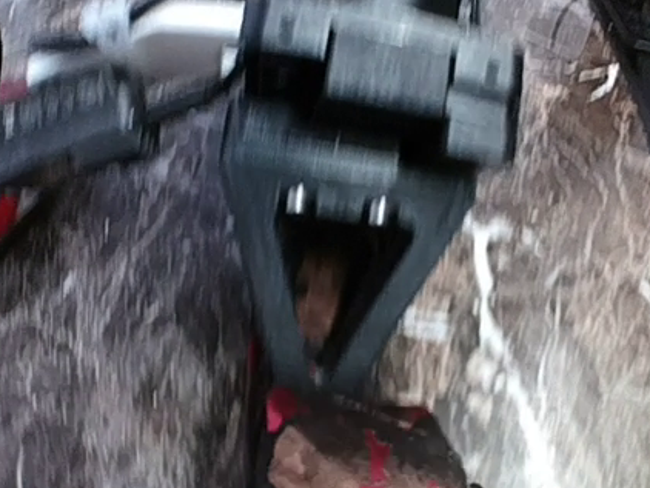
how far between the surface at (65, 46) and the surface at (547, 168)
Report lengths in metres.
0.209 metres.
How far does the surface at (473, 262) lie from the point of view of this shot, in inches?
7.9 inches.
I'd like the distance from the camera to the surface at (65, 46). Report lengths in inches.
5.0 inches.
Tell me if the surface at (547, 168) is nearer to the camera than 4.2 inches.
No.
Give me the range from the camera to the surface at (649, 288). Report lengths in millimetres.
188 millimetres.
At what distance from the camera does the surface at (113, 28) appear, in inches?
4.8 inches.
